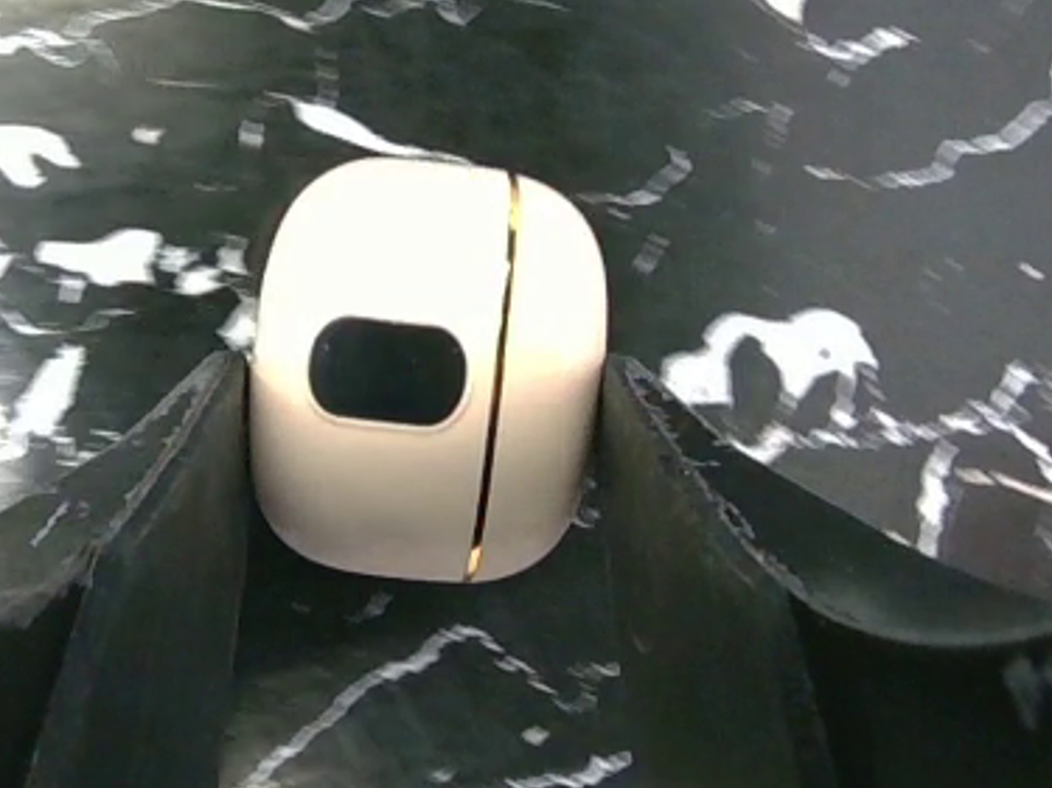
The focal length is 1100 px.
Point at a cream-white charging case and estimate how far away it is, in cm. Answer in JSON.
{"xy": [430, 349], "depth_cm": 13.1}
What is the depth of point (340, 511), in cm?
13.4
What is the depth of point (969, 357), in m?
0.182
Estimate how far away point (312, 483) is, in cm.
13.3
